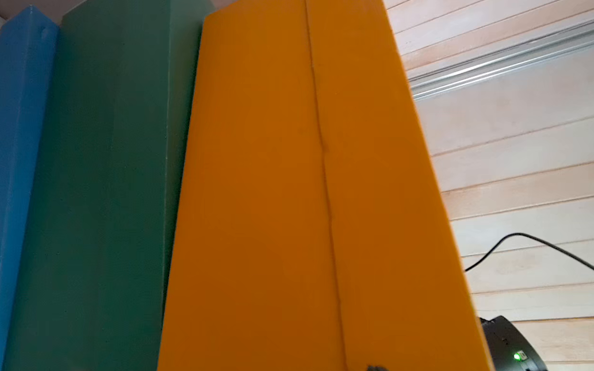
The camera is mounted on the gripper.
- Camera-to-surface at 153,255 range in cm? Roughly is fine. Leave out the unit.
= 15
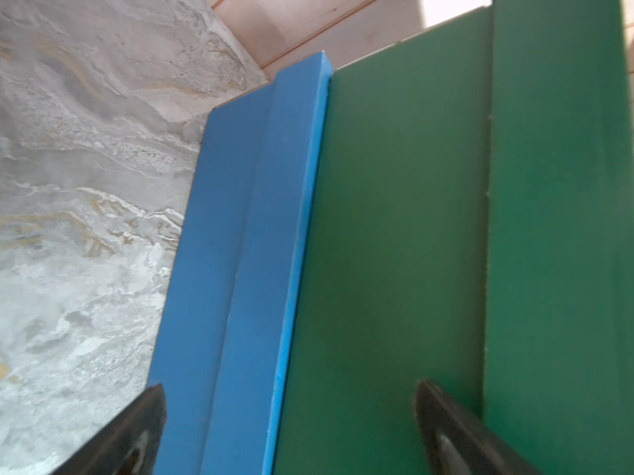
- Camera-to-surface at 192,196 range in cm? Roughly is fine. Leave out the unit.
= 21
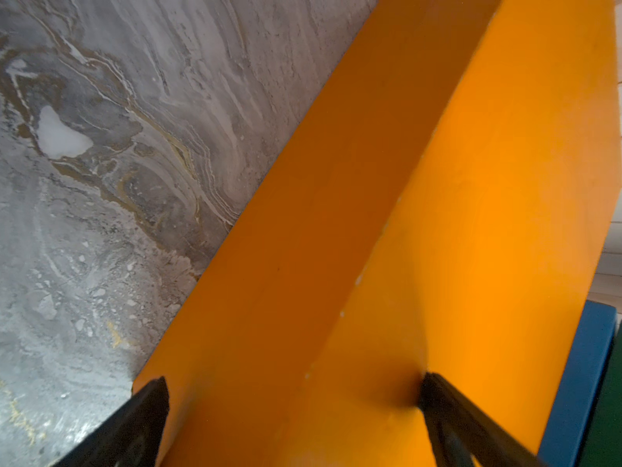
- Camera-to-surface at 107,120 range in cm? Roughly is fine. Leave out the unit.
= 12
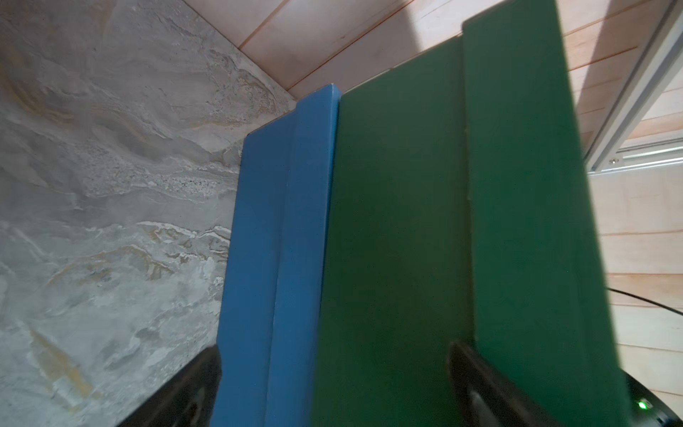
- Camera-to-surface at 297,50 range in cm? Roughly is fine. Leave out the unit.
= 28
